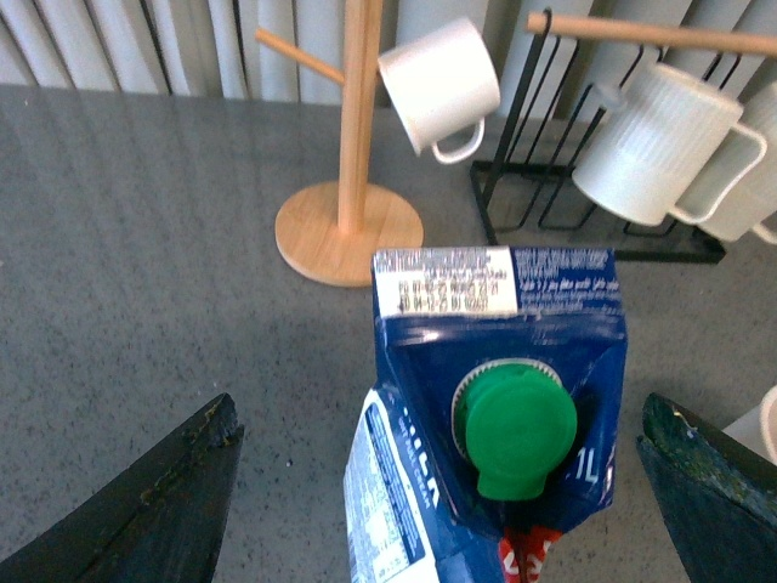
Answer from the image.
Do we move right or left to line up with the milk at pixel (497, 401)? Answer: right
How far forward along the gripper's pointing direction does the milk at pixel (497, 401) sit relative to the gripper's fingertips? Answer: 0.013 m
